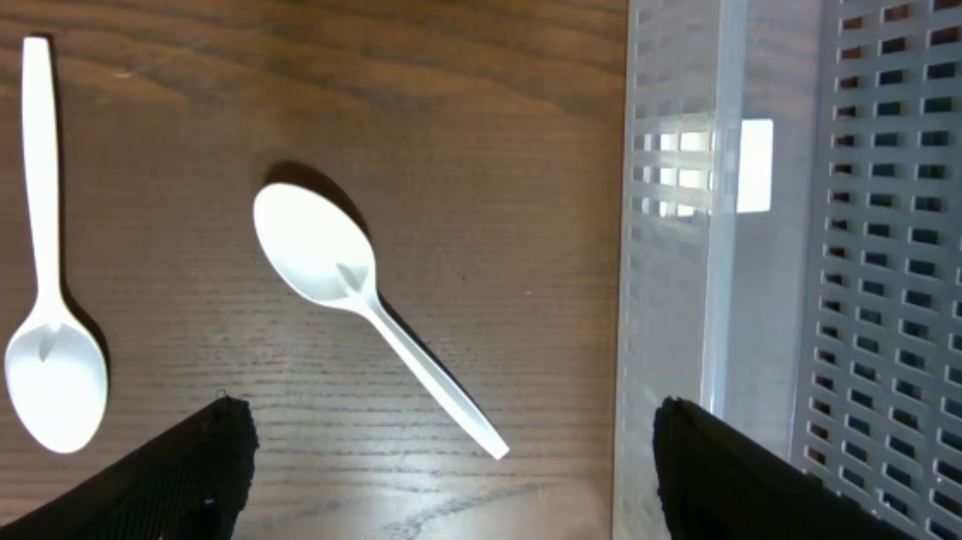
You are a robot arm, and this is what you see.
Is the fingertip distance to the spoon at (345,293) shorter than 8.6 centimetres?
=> no
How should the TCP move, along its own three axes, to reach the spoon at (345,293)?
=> left: 4.4 centimetres, down: 5.9 centimetres and forward: 13.6 centimetres
